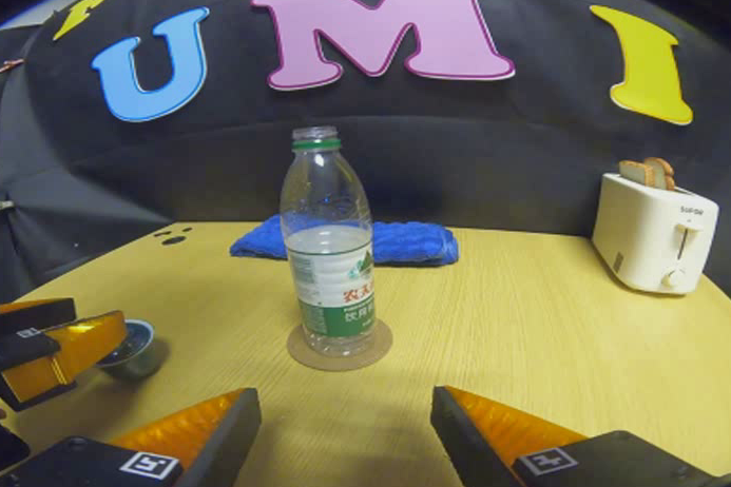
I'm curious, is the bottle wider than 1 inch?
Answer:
Yes
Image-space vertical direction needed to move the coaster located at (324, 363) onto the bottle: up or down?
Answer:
up
